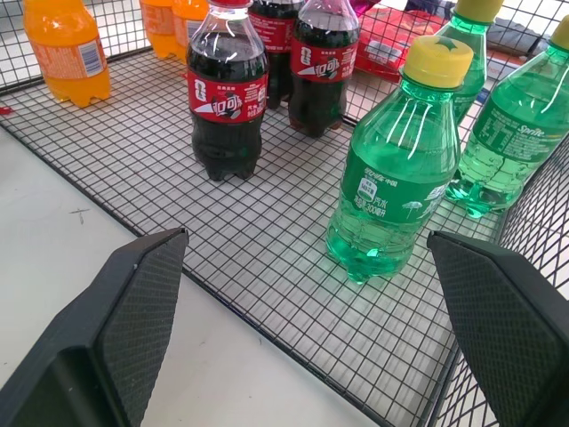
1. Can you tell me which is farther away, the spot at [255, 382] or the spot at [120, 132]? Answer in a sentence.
I think the spot at [120, 132].
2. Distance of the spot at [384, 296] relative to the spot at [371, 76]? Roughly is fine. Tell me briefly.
0.34m
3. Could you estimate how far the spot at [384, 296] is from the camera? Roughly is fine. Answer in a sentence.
The camera is 0.25m from the spot at [384, 296].
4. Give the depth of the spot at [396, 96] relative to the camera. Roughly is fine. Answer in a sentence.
It's roughly 0.19m from the lens.
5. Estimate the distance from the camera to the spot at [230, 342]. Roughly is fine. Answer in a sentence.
I'd say 0.22m.
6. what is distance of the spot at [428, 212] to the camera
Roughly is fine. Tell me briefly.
0.21m, roughly.
